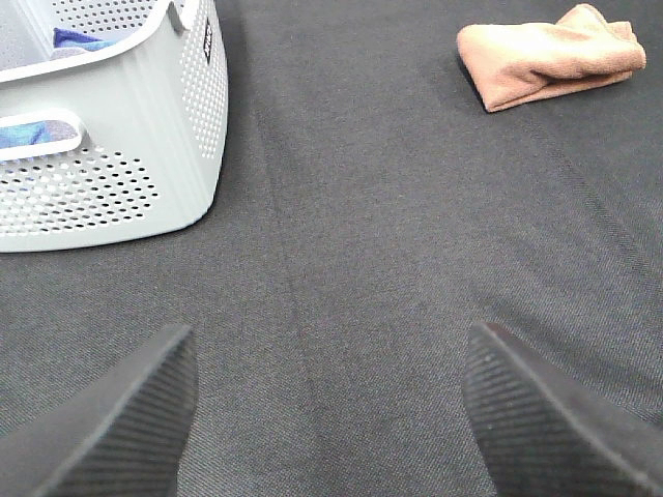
Which way is the basket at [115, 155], left or right of the gripper jaws? Answer: Left.
What distance separates the basket from the camera? I need it in cm. Answer: About 37.8 centimetres.
